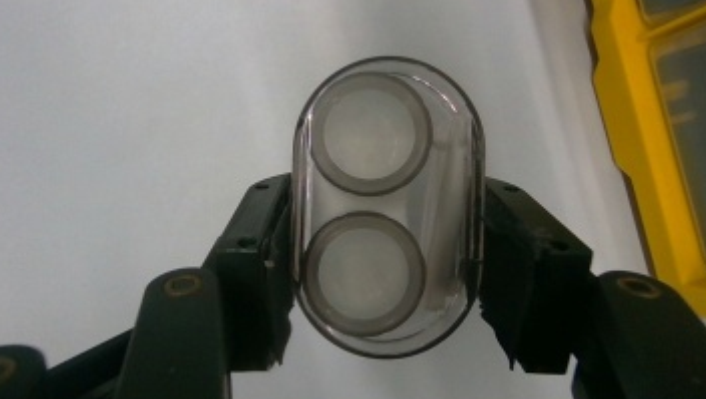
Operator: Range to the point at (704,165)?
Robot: 20.2 cm
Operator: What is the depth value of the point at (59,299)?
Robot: 19.5 cm
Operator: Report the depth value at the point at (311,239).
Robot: 8.1 cm
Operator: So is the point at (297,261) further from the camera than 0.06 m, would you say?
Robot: Yes
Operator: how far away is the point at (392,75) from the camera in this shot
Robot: 7.8 cm
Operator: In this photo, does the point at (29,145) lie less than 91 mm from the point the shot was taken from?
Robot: No
